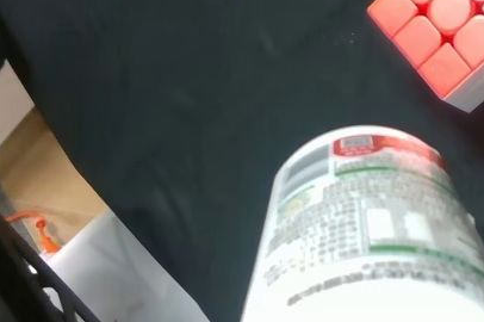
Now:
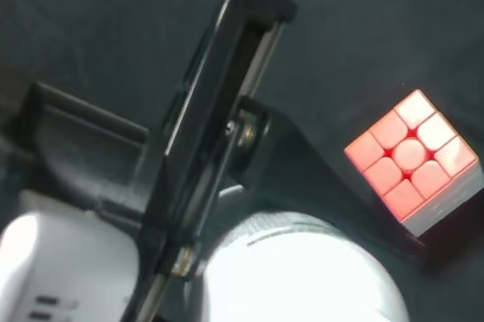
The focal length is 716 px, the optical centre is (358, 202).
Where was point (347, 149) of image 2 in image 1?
[370, 9]
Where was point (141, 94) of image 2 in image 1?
out of view
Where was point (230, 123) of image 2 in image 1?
moved
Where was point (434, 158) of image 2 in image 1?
[482, 11]
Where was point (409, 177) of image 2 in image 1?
[451, 39]
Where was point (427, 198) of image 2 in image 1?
[475, 66]
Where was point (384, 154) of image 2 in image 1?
[417, 12]
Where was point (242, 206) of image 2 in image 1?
moved
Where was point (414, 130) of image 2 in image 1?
out of view
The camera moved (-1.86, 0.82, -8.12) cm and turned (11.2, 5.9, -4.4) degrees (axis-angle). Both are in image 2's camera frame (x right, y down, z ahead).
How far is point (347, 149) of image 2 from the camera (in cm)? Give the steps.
Match in image 1: (370, 9)
Lens distortion: small
With the camera's turn undone = (370, 9) rotated by (-11.2, -5.9, 4.4) degrees = (306, 152)
Parallax in x = 306 - 347 = -41 px
Pixels from centre = 306 - 358 = -52 px
Depth = (focal length × move right - pixels from centre × move ahead) / parallax = (716 × (-1.86) - (-52) × (-8.12)) / (-41) = (-1331.76 - 422.24) / (-41) = -1754 / (-41) = 42.8 cm
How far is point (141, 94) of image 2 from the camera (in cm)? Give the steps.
Match in image 1: out of view, so can't triangulate
Depth ≈ 52.5 cm
